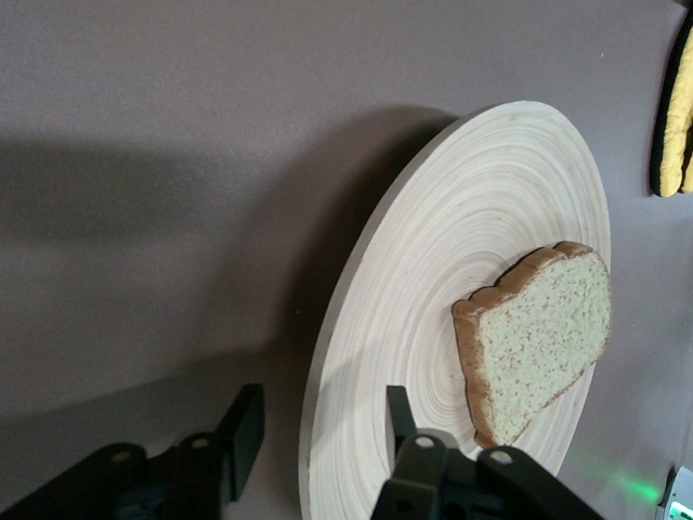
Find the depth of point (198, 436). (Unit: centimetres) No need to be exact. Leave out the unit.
12

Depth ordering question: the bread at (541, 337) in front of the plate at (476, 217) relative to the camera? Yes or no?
No.

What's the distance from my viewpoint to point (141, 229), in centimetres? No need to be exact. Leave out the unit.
15

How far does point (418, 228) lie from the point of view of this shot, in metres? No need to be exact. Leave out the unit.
0.20

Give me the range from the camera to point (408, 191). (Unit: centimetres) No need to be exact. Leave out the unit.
17

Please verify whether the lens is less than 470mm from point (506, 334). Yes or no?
Yes.

